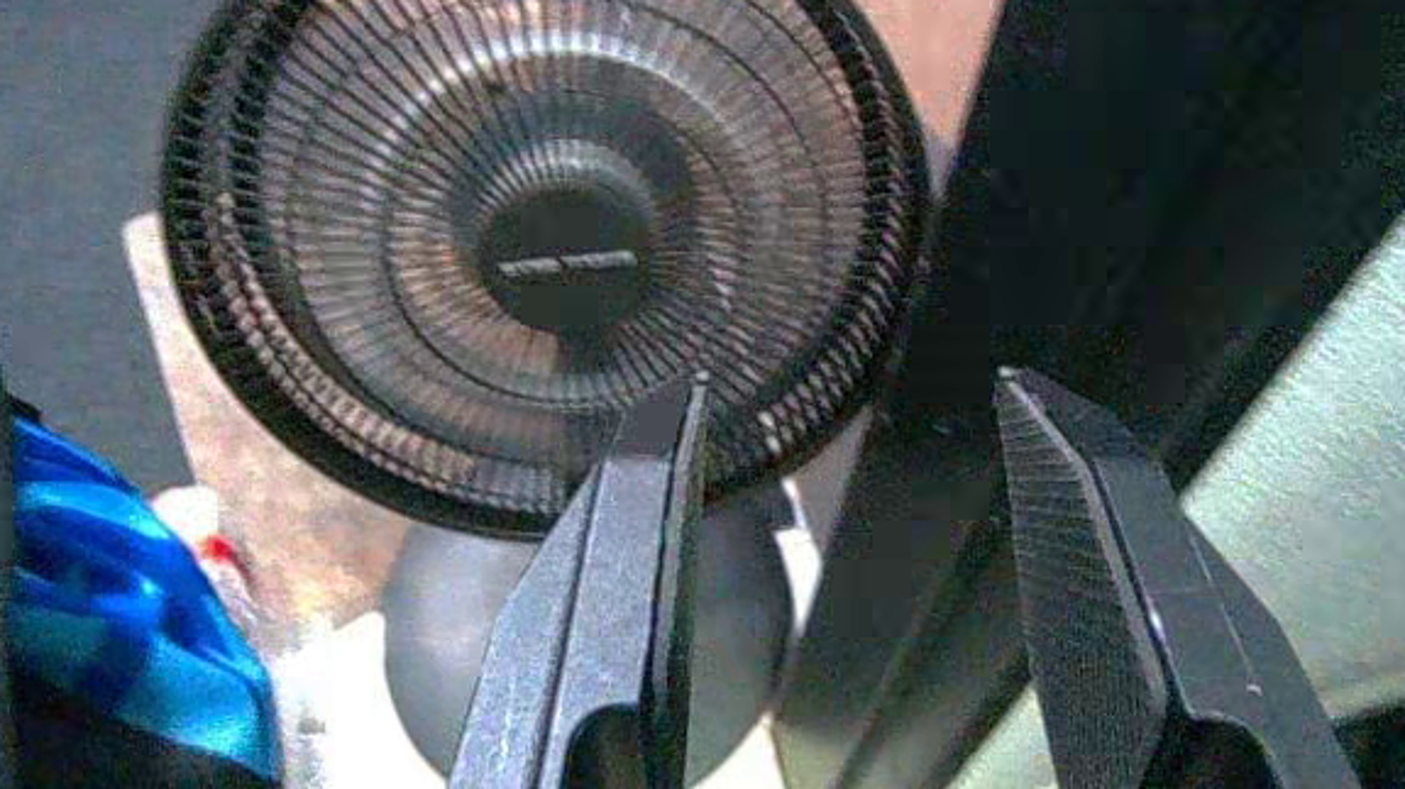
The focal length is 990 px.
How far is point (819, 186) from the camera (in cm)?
47.9
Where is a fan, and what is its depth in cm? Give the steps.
Position in the image: (551, 189)
Edge pixels: (175, 277), (906, 99)
Apparent size = √((906 - 175)² + (277 - 99)²) = 752 px
Physical size ≈ 33.7 cm
Depth = focal length · physical size / apparent size = 990 · 33.7 / 752 = 44.4 cm
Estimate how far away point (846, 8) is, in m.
0.443
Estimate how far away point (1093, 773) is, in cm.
8.1
